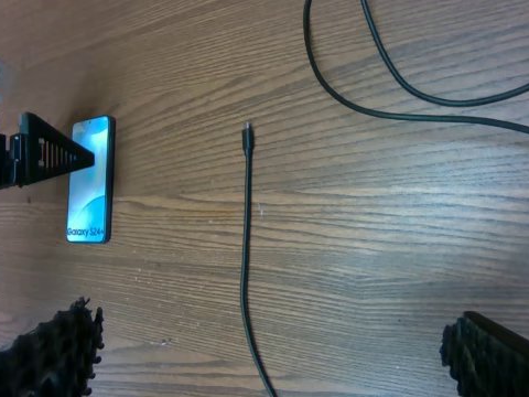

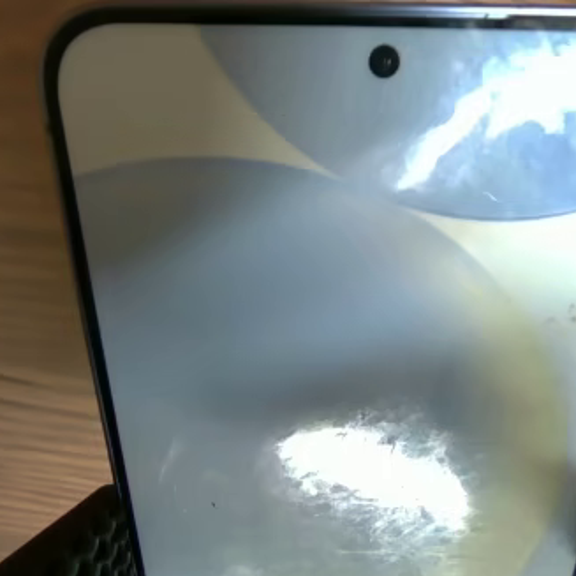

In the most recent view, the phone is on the right.
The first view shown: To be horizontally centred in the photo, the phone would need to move right.
